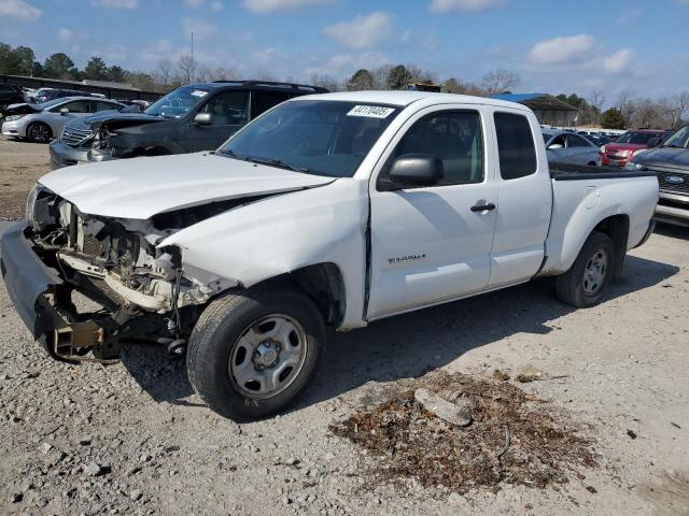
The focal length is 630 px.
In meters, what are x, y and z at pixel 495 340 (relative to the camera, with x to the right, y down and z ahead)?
(1.25, 0.68, 5.20)

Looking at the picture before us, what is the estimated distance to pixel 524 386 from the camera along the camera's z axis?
4383mm

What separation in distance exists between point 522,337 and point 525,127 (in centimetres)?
175

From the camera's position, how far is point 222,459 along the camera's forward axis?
332 centimetres

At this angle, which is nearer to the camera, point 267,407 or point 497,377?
point 267,407

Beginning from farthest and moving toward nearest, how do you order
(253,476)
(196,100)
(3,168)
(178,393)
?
(3,168)
(196,100)
(178,393)
(253,476)

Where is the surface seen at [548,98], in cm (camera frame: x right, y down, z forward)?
(1560, -1223, 4803)

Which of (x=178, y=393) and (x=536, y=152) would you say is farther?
(x=536, y=152)

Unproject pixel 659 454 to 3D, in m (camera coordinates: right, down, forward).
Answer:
(1.83, 1.14, 3.65)

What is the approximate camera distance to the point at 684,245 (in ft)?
32.0

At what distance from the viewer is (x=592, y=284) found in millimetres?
6227

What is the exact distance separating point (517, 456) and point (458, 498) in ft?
1.85

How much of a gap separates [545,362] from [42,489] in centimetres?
351

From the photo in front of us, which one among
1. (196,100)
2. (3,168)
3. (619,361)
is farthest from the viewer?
(3,168)

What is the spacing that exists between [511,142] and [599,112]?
71.3m

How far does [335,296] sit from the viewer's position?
3912 mm

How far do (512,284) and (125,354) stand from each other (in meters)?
3.09

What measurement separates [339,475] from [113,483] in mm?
1116

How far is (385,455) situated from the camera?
343cm

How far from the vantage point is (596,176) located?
19.4 feet

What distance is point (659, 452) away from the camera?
367 centimetres

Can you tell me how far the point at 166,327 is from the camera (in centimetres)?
352

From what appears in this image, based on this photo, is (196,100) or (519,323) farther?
(196,100)
